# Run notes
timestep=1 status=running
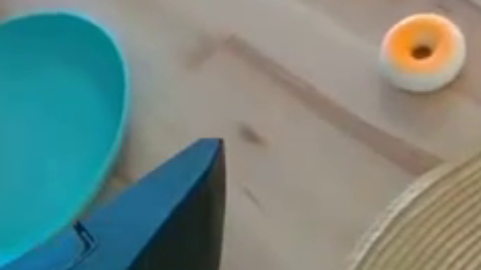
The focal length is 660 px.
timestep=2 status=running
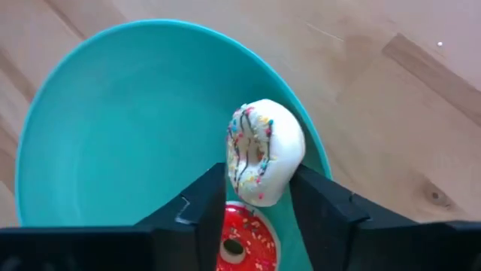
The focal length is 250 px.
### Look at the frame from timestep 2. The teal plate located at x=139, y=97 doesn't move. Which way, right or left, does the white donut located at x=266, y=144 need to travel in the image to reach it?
Left

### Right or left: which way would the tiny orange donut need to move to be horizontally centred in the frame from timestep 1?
Left

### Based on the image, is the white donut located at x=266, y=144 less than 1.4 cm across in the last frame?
No

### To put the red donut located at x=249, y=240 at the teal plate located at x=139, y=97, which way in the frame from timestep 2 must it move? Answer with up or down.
Up

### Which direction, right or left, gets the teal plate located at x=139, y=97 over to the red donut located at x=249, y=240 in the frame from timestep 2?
Right

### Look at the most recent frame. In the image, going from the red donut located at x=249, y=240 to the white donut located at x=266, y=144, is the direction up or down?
Up

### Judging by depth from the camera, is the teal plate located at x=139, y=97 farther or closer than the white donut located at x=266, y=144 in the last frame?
Farther

